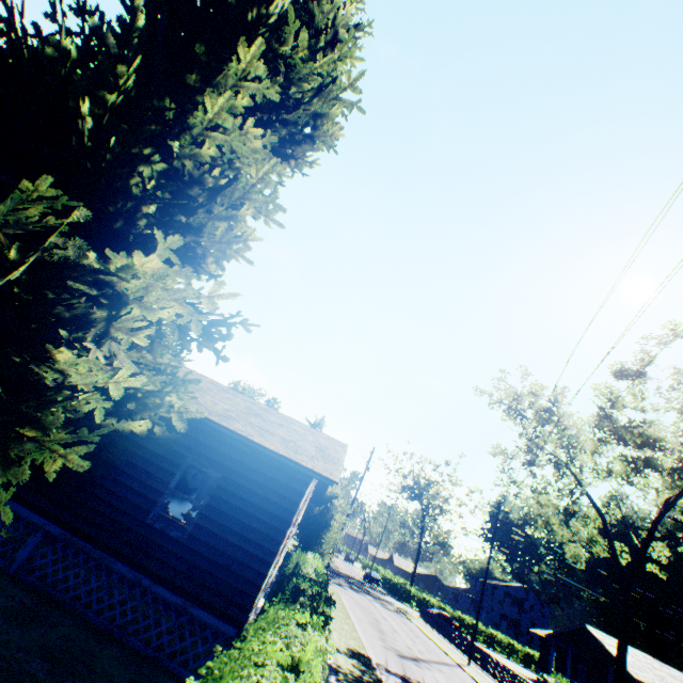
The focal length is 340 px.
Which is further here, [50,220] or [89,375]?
[89,375]

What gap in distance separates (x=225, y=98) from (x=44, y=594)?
433 inches

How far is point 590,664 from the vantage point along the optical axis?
117 feet

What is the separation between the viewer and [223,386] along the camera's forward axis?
14391mm

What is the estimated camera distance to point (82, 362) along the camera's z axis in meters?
5.45

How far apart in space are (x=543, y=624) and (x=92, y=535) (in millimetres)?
81788

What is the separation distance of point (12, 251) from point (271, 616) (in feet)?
23.9

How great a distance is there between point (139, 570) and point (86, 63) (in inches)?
434

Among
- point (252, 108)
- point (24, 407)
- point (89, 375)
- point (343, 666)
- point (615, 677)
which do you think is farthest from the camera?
point (615, 677)

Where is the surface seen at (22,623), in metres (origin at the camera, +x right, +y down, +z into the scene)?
(-5.71, 5.06, 6.12)

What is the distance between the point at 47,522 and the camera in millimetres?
7750

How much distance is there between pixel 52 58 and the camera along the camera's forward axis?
5906 millimetres

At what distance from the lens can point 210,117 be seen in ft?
22.7

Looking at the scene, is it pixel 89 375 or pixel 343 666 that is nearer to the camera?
pixel 89 375

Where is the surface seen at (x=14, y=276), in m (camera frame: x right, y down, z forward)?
(-4.02, -0.79, 4.20)

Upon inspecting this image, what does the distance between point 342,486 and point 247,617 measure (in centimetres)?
1746

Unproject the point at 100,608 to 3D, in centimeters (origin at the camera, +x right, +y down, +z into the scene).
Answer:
(-555, 616, 788)

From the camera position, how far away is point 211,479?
1762 cm

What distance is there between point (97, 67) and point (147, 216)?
3196mm

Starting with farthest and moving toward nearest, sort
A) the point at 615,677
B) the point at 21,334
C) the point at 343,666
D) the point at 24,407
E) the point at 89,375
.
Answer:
the point at 615,677 > the point at 343,666 > the point at 21,334 > the point at 89,375 > the point at 24,407

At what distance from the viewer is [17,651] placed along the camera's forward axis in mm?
5449

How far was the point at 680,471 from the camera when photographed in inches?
782

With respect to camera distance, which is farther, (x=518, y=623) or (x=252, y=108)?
(x=518, y=623)
